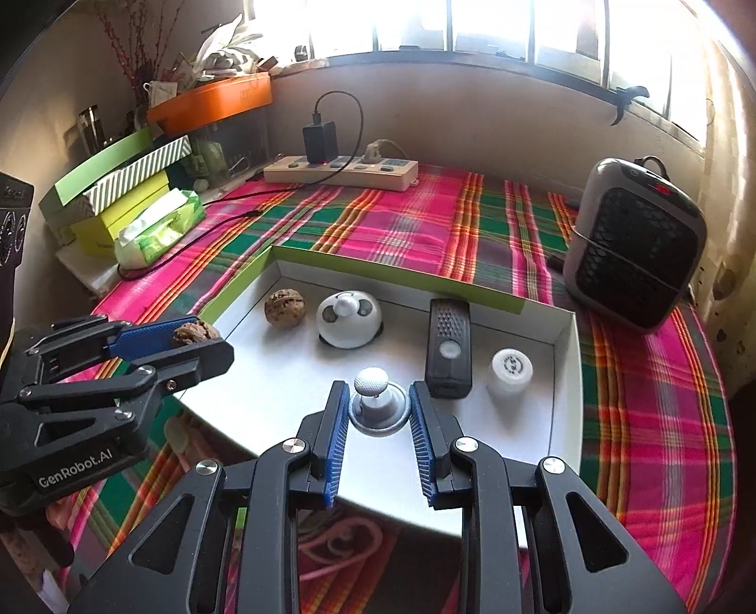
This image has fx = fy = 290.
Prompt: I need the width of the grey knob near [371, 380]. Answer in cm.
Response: 1.2

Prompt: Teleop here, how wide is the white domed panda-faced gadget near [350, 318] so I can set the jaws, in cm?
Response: 4.4

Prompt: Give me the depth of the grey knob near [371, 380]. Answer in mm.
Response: 100

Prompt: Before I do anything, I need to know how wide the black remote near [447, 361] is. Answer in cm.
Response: 2.5

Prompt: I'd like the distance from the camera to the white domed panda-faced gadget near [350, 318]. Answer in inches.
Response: 7.5

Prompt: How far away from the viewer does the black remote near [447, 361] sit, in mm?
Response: 158

